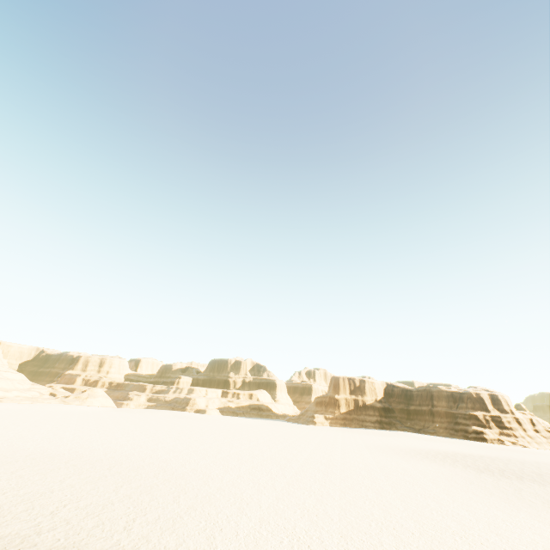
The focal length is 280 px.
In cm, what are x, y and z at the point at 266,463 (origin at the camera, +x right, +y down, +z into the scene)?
(-75, 1736, 2531)

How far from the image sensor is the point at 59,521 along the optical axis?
11203mm

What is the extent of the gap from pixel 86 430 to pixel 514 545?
43063 millimetres

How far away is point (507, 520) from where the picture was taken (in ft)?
51.6

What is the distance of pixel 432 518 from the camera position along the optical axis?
49.2ft

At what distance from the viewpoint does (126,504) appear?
13.4 m

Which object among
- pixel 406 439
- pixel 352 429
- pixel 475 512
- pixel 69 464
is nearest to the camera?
pixel 475 512

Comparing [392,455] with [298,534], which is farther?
[392,455]

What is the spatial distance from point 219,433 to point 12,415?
114 feet

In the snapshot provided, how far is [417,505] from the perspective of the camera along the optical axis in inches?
667

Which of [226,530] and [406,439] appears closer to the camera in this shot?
[226,530]

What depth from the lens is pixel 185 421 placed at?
61.8m

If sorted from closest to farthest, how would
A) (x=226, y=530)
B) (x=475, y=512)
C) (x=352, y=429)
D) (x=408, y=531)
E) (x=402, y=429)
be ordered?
1. (x=226, y=530)
2. (x=408, y=531)
3. (x=475, y=512)
4. (x=352, y=429)
5. (x=402, y=429)

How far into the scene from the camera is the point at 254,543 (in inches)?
423

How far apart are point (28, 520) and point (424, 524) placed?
18.0 meters

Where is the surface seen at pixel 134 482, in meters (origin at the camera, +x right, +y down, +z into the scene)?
(-8.59, 12.69, 16.81)

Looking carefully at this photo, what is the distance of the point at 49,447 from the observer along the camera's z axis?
80.2 feet

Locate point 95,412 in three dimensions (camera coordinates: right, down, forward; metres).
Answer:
(-43.49, 33.27, 66.75)

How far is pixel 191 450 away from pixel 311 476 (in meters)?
13.4

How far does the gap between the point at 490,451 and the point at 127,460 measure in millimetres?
64110

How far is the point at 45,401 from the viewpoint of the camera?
72.9 metres

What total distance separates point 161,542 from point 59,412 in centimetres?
6705
